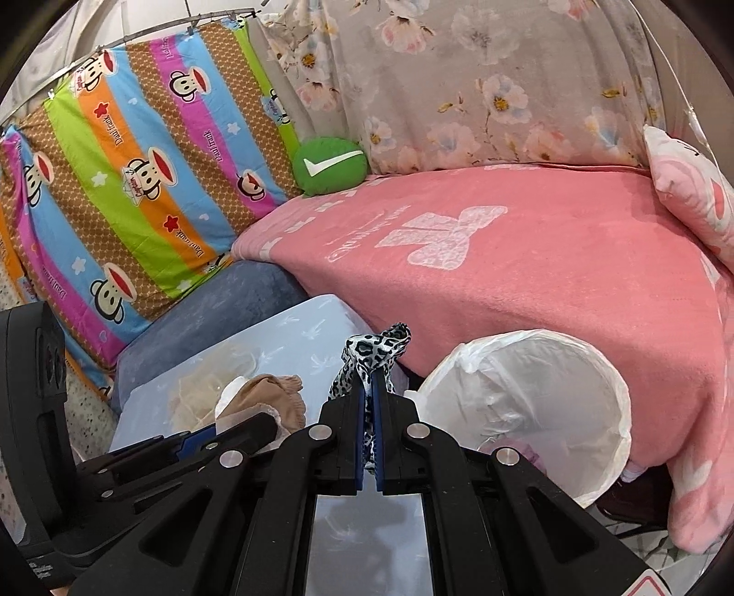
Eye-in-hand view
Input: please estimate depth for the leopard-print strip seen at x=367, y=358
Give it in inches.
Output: 4.9
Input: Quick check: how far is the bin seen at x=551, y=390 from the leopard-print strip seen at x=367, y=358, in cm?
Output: 34.7
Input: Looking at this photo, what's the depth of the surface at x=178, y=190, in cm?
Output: 83.3
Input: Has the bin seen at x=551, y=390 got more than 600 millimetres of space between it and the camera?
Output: No
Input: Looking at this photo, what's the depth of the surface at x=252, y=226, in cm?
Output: 113.3
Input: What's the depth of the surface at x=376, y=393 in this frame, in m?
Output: 0.102
